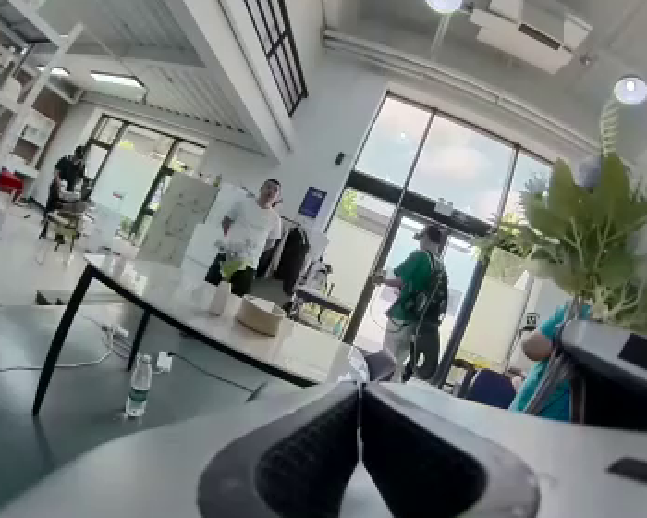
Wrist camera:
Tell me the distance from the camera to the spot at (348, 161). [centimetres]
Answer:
341 centimeters.
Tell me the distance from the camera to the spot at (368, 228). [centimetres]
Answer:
355 centimeters.
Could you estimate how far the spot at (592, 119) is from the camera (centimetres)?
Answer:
253 centimeters.
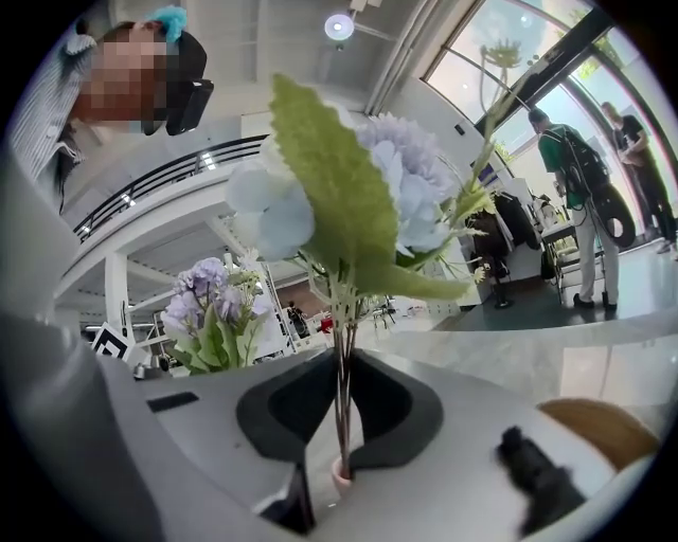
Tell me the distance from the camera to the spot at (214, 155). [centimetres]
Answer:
184 centimeters.
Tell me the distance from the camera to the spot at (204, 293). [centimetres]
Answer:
17 centimeters.
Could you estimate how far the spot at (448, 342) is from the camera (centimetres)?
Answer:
43 centimeters.
